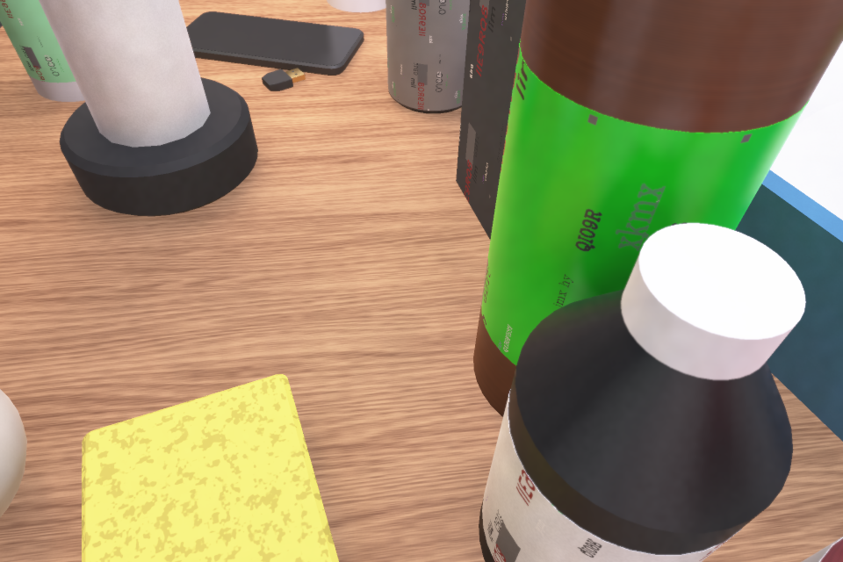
Is the plug at 282,79 nearer the camera than pixel 825,285, or is it the reverse? Reply in plain English. Closer: pixel 825,285
Estimate how far from the lens the phone at 274,42 is. Use centimetres. Reply in plain English. About 46.5 cm from the camera.
depth from camera for pixel 764,75
Use centimetres. Reply in plain English. Approximately 12.0 cm.
How far is pixel 755,228 from where the picture was taken? Use centimetres. Reply in plain English. 24.9 cm from the camera.
How far away does the bottle at 648,410 sit from the point where this was shot? Use centimetres. Reply in plain English. 11.5 cm from the camera.
need distance the plug at 282,79 to pixel 755,228
Use centimetres. Reply in plain English. About 33.4 cm apart.
